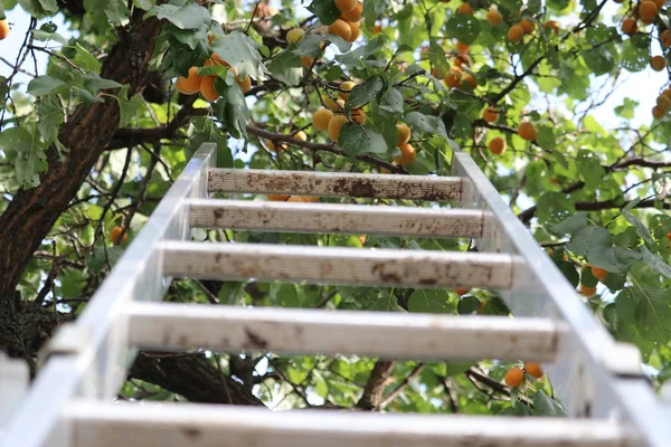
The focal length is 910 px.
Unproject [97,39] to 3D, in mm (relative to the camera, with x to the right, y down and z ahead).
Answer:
(-1072, -830, 4086)

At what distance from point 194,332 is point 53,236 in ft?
8.13

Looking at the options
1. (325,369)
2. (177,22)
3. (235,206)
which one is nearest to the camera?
(235,206)

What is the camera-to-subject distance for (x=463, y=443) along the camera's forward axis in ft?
3.13

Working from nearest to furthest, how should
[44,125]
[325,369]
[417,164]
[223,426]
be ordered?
1. [223,426]
2. [44,125]
3. [417,164]
4. [325,369]

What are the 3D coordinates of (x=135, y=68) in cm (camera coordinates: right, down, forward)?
(-66, -51, 298)

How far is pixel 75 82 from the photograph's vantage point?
7.53 ft

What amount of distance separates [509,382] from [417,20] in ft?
6.91

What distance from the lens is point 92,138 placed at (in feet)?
9.45

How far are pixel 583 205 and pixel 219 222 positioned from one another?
2625mm

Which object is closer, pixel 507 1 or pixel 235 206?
pixel 235 206

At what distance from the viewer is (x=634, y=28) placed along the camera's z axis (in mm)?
3770

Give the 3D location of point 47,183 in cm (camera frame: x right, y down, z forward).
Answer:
(-90, -12, 282)

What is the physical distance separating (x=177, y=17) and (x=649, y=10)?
2216mm

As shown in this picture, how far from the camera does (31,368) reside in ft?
8.65

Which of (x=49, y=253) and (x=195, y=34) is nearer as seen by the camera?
(x=195, y=34)

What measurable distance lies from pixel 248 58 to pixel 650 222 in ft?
5.05

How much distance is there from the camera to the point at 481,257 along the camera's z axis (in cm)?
144

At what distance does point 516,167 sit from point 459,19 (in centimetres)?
115

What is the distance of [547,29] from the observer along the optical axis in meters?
3.85

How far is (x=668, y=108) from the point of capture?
3.66 metres

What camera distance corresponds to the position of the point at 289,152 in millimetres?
3160

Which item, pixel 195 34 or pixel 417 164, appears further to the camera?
pixel 417 164
